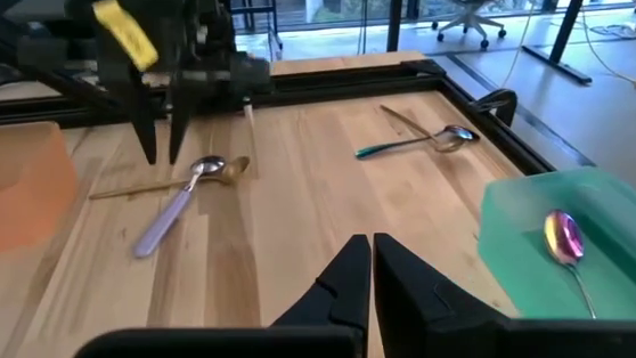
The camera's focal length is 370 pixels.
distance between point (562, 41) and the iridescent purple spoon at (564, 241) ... 3.247 metres
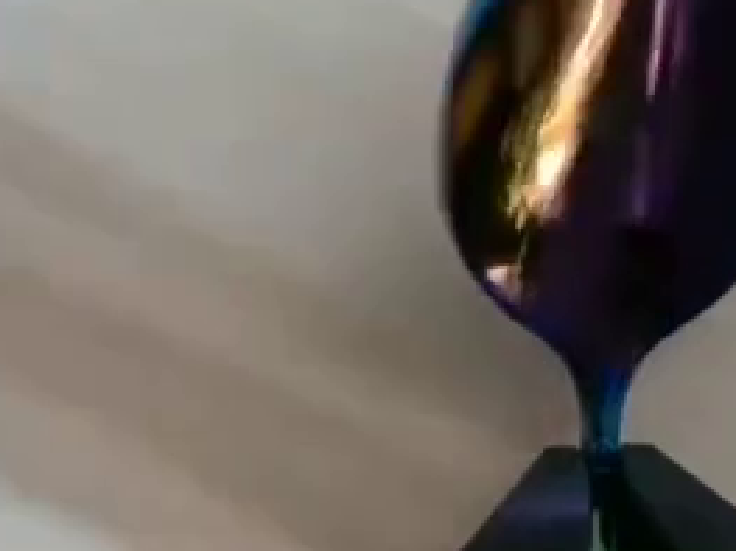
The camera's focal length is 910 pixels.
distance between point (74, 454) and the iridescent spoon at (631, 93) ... 0.095 metres
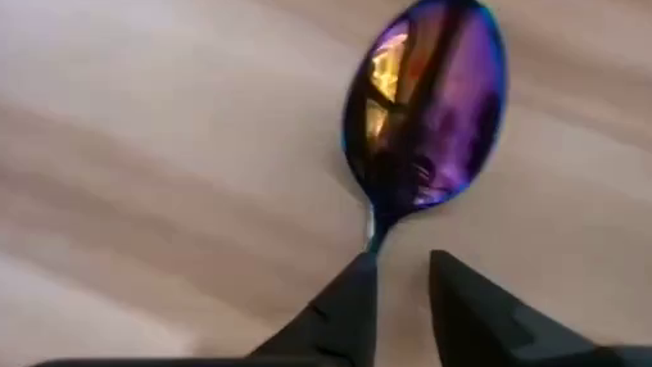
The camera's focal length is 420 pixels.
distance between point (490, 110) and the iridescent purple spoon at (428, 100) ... 0.015 metres
